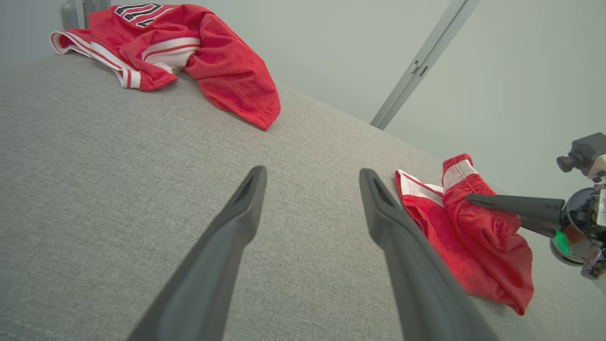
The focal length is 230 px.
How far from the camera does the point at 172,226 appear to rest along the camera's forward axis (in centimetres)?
18.2

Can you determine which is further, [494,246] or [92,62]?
[92,62]

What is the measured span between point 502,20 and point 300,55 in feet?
1.884

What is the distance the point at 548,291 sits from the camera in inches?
12.41

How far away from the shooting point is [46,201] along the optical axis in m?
0.158

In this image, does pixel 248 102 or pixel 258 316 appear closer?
pixel 258 316

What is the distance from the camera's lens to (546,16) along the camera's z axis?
23.17 inches

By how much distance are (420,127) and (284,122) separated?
658 millimetres

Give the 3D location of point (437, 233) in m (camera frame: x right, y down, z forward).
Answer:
(0.158, 0.083, 0.268)

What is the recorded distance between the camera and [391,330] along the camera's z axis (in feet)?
0.647

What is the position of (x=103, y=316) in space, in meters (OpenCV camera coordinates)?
(-0.126, 0.097, 0.138)

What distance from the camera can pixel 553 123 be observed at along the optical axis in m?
0.751

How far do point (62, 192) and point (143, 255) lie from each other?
0.264 ft

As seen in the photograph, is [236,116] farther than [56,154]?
Yes

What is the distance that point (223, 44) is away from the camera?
10.90 inches

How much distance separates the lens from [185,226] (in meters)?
0.185

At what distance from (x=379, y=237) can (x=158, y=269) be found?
161mm
